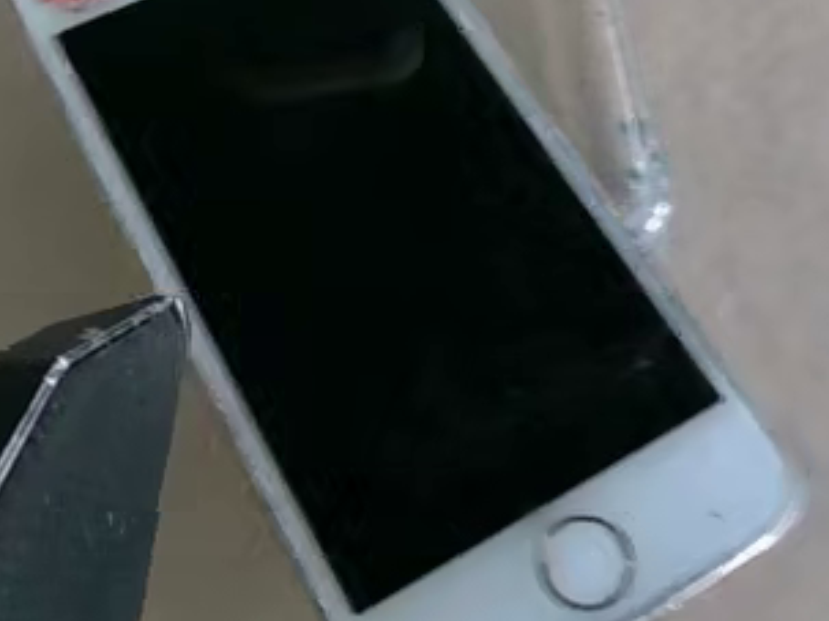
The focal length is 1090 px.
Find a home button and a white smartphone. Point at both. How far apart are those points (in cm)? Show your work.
Home button: pixel (584, 551), depth ≈ 11.6 cm
White smartphone: pixel (504, 455), depth ≈ 12.0 cm
Gap across the image ≈ 1.3 cm
Depth gap = 12.0 - 11.6 = 0.4 cm
Total distance = √(gap across the image² + depth gap²) = √(1.3² + 0.4²) = 1.4 cm
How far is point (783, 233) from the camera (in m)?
0.15
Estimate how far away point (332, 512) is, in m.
0.12
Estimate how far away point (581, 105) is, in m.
0.16
